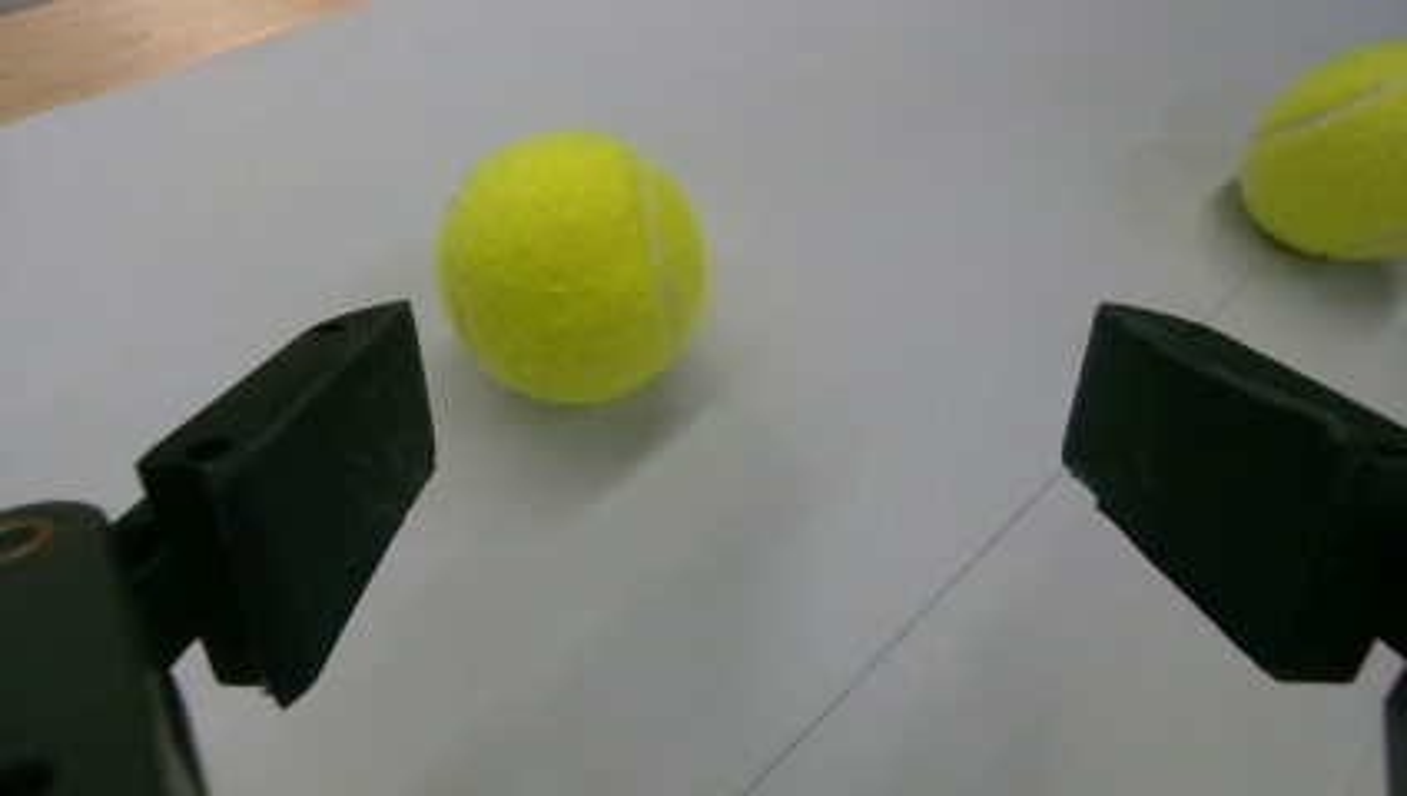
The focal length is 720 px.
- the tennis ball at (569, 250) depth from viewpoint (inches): 5.8
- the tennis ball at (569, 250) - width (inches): 2.4
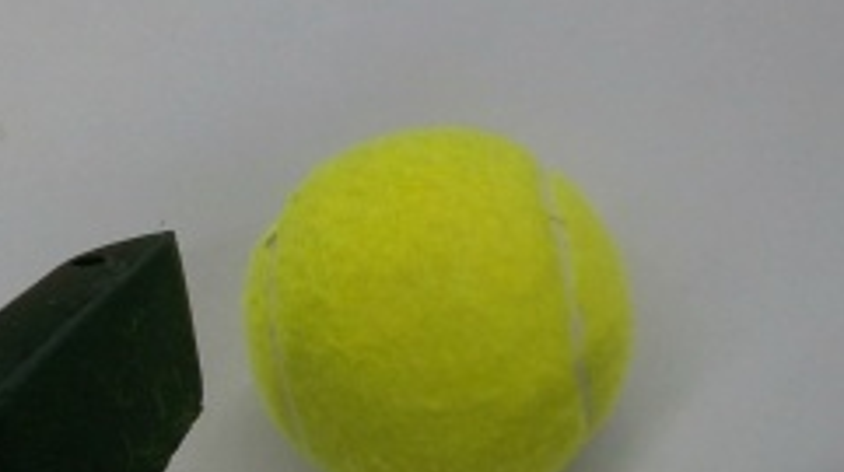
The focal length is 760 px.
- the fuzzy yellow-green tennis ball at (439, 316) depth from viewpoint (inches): 4.0
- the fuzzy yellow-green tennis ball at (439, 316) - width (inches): 2.3
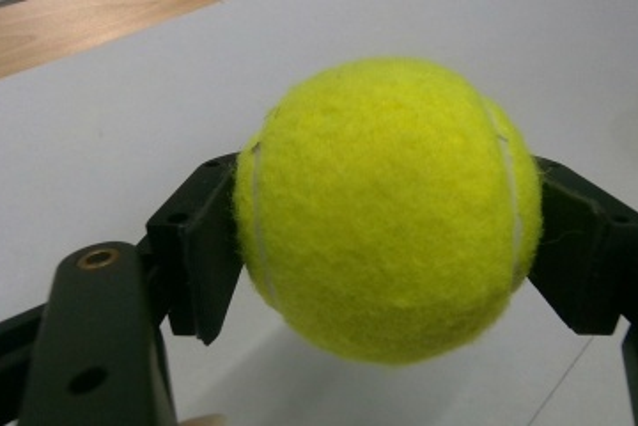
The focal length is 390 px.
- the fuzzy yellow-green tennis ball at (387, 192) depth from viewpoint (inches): 2.8
